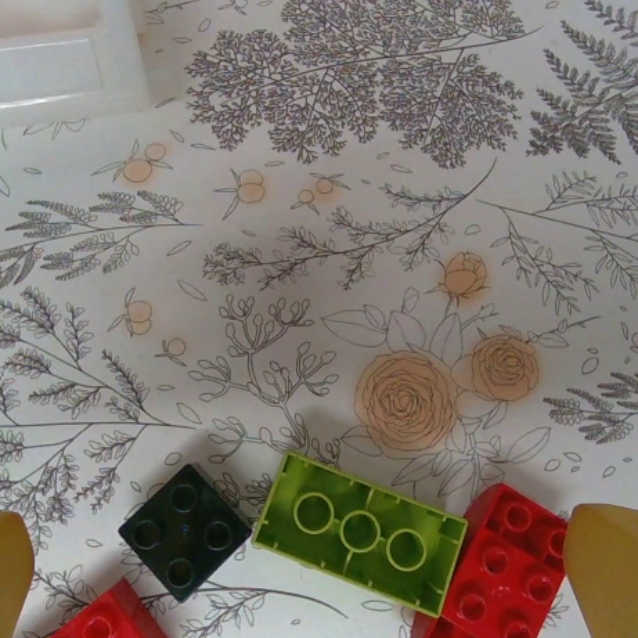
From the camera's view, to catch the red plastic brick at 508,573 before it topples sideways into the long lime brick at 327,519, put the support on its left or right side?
left
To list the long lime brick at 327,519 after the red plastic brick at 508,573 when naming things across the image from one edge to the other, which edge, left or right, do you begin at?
right
